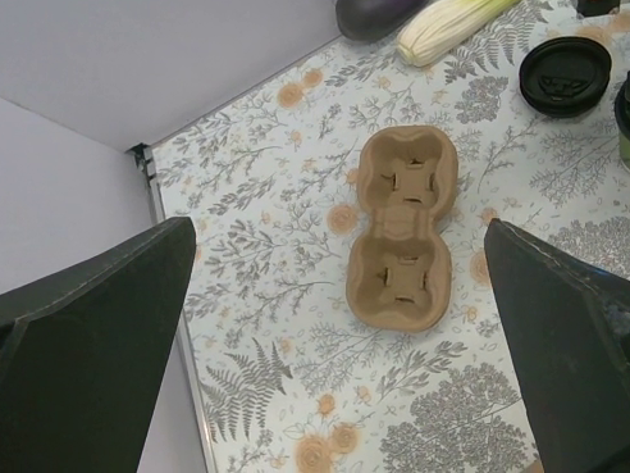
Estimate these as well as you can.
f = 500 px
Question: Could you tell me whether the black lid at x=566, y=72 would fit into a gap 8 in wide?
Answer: Yes.

